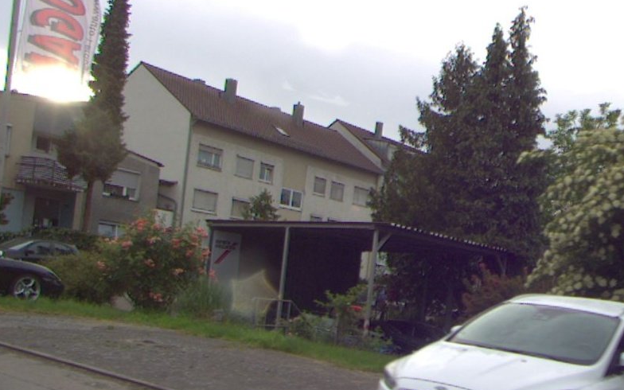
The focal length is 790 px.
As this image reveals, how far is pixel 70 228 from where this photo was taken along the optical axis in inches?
1574

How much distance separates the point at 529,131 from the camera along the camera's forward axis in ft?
98.4

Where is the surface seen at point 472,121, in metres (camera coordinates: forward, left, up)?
(29.94, -6.11, 2.75)

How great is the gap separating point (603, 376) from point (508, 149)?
82.0 feet

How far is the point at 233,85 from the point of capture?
56.9 m

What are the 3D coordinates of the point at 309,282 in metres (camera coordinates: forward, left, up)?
(31.55, 0.08, -3.29)

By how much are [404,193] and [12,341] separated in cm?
2042

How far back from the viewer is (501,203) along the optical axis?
29.5m

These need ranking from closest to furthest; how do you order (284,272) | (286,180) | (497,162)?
(284,272) < (497,162) < (286,180)

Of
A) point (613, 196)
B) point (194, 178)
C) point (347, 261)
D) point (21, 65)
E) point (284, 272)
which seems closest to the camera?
point (613, 196)

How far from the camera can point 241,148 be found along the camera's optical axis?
174 ft

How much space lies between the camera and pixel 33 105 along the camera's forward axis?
126 feet

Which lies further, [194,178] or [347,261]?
[194,178]

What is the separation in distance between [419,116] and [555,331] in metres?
25.8

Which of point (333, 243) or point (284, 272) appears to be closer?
point (284, 272)

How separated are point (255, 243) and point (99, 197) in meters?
14.1

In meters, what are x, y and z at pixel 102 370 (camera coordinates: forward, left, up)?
(9.40, 2.31, -1.92)

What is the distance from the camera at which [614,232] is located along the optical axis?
11.1 meters

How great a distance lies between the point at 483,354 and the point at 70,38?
12056 millimetres

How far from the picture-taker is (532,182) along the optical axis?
2904cm

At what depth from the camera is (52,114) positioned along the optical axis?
39151mm

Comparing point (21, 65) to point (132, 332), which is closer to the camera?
point (132, 332)

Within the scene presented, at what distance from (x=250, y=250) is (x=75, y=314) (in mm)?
13610
